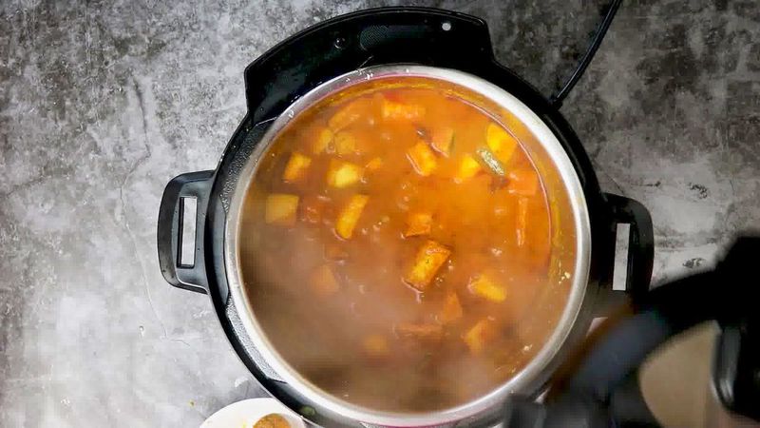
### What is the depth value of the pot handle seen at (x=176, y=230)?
In camera coordinates, the pot handle seen at (x=176, y=230) has a depth of 0.708 m.

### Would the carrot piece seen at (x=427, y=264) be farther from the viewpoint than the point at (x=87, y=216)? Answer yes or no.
No.

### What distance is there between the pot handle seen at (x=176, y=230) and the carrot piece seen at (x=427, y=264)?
The distance from the pot handle seen at (x=176, y=230) to the carrot piece seen at (x=427, y=264) is 0.176 m.

